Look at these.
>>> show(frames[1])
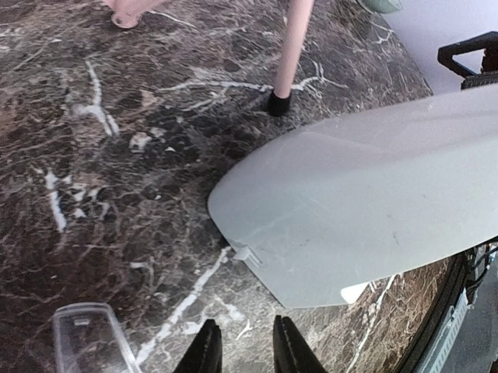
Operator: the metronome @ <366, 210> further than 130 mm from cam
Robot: No
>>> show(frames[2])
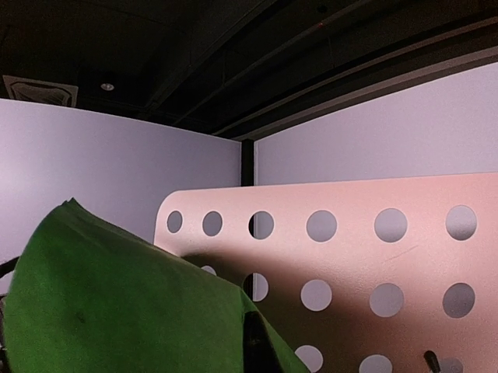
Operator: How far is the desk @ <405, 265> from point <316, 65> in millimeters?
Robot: About 2885 mm
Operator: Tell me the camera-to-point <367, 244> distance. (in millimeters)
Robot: About 137 mm
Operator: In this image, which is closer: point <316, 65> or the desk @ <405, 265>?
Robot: The desk @ <405, 265>
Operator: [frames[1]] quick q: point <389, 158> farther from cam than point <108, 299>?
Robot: No
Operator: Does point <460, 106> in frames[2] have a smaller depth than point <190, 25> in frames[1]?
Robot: No
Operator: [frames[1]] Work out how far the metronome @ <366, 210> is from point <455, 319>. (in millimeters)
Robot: About 414 mm
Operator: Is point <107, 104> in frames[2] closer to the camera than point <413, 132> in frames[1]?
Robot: No
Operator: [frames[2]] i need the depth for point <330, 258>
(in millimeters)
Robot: About 146 mm
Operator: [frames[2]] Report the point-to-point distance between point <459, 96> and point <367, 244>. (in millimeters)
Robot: About 426 mm
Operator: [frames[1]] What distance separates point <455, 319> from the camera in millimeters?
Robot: About 297 mm
